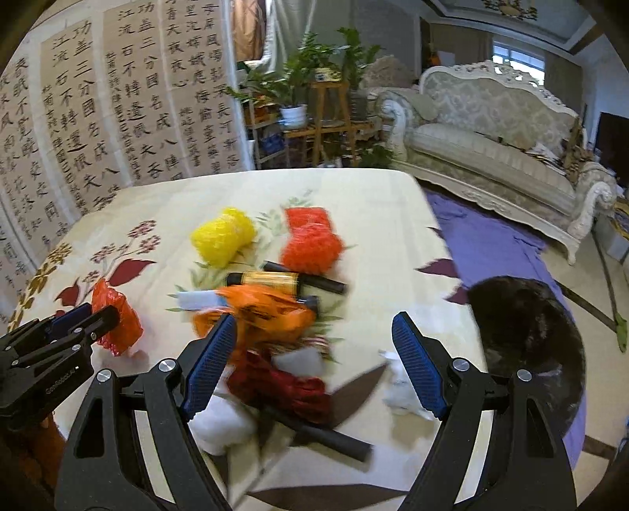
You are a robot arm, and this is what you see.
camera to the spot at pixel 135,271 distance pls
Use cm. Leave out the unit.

25.8

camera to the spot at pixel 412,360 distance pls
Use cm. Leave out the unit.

8.0

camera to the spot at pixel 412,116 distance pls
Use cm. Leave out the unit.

139.4

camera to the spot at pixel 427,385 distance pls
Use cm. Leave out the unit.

6.5

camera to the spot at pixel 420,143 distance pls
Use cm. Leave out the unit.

143.1

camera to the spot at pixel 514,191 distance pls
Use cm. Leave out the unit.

112.1

